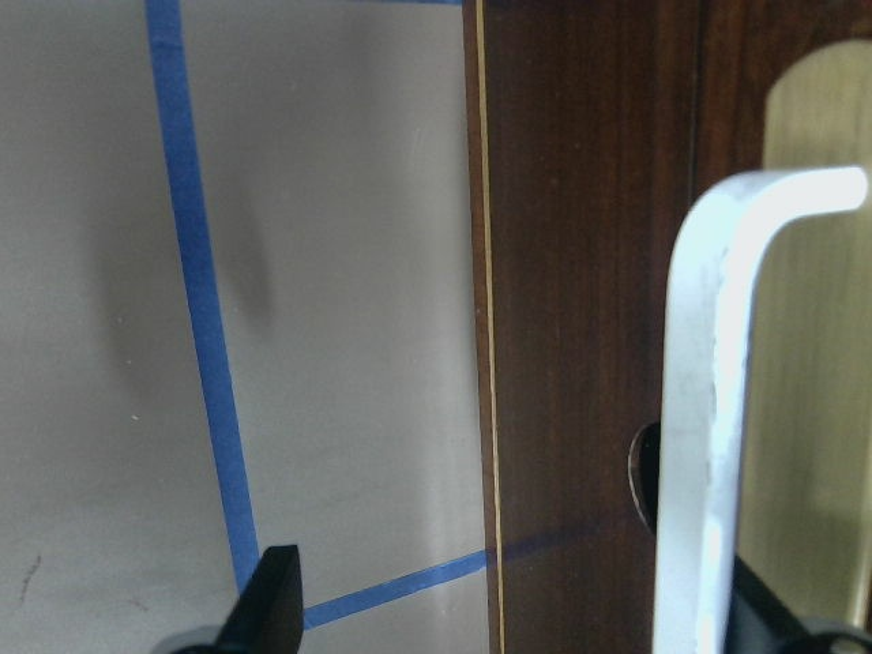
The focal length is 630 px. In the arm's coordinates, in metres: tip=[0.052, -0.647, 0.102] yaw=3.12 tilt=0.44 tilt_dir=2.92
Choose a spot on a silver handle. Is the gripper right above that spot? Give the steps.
Silver handle: pixel (709, 410)
Spot straight below the gripper: (363, 427)
Error right in the picture ≈ 0.016 m
Error up in the picture ≈ 0.051 m
Picture right, in the arm's axes = (cos(yaw), sin(yaw)) = (cos(3.12), sin(3.12)) = (-1.000, 0.022)
Picture up, in the arm's axes = (-sin(yaw), cos(yaw)) = (-0.022, -1.000)
Move = error right × picture right + error up × picture up = 0.016 × (-1.000, 0.022) + 0.051 × (-0.022, -1.000) = (-0.017, -0.051) m
Target = tip + move = (0.052, -0.647) + (-0.017, -0.051) = (0.035, -0.698) m
Distance to move = √((-0.017)² + (-0.051)²) = 0.054 m
Lined up (within 0.02 m)? 0.054 ≥ 0.02, so no
